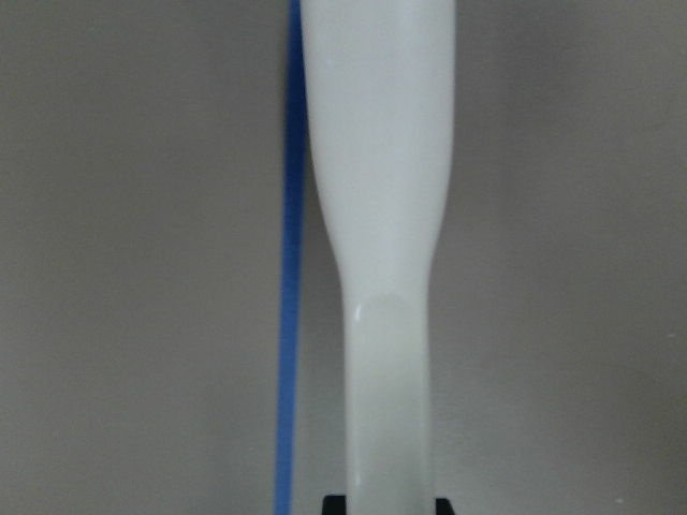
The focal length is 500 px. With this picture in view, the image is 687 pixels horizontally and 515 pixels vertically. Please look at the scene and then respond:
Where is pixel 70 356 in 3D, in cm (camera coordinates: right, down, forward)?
(-15.2, 5.6, 27.5)

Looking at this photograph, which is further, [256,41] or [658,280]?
[658,280]

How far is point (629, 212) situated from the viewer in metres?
0.241

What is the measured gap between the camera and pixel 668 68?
0.734 feet

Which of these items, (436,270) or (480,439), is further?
(480,439)

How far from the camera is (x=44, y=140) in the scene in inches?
9.66

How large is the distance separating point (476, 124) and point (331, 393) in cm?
15.8

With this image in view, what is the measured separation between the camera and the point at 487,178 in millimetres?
239

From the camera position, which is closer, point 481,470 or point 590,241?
point 590,241

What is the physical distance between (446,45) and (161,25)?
156 mm

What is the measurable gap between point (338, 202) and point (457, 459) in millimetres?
207

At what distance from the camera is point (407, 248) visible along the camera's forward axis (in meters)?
0.129

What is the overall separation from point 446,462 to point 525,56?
8.50 inches

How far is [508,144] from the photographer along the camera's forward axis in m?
0.235

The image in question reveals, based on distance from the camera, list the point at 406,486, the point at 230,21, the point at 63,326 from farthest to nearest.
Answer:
the point at 63,326 > the point at 230,21 > the point at 406,486

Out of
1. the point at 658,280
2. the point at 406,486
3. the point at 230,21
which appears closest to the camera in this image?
the point at 406,486

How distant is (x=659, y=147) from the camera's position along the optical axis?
0.233 meters

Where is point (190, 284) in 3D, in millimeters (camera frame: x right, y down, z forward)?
(-81, 15, 260)

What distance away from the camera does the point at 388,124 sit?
12.7 centimetres

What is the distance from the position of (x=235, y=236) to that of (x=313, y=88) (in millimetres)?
131

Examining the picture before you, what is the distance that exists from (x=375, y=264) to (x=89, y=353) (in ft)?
0.704

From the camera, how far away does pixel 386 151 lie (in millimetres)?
127

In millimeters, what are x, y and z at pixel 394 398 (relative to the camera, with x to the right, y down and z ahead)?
(13, 37, 127)
